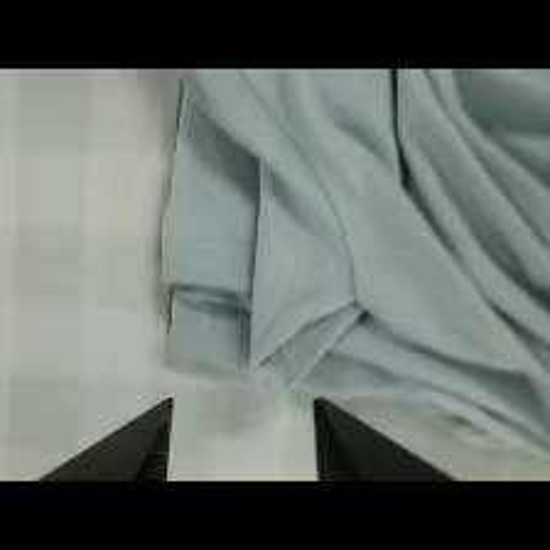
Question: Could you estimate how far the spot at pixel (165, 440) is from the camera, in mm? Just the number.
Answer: 180

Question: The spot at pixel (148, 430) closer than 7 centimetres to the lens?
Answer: No.

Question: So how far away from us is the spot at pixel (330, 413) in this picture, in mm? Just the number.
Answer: 178

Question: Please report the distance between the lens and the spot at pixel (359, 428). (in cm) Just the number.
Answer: 16.6

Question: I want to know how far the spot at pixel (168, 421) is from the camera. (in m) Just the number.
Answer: 0.179

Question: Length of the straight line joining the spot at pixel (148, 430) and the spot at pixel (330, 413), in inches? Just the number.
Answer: 2.3

